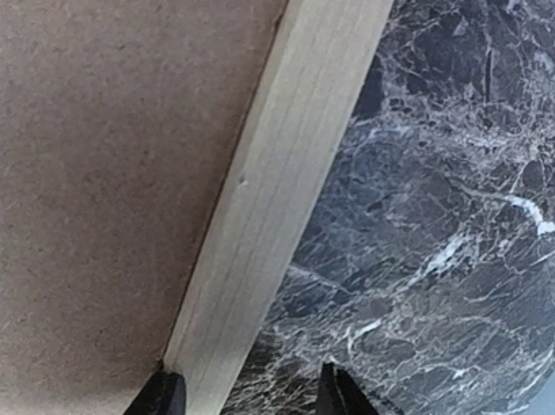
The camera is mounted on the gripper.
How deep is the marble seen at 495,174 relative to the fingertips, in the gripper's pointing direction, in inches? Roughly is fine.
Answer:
3 in
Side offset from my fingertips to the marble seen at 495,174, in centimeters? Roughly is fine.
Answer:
right by 9 cm
